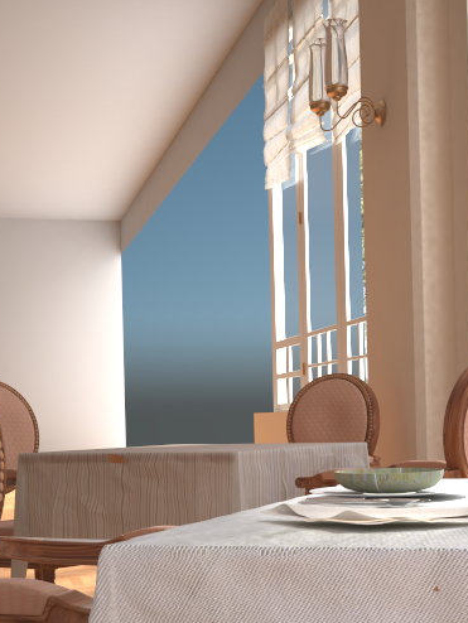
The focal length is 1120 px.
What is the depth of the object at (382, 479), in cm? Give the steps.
Edges: (334, 477), (441, 477)
True span: about 11.4 cm
Span in pixels = 441 - 334 = 107 px
Depth = focal length * true span / span in pixels = 1120 * 11.4 / 107 = 119.3 cm
